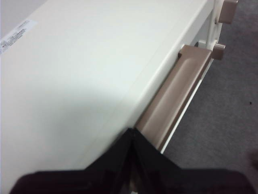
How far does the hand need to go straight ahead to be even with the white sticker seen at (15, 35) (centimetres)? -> 12.6 cm.
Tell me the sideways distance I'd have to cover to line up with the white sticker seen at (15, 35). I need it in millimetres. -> 140 mm to the left.
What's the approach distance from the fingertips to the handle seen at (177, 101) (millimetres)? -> 23 mm.
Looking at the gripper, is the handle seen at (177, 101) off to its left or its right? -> Right.
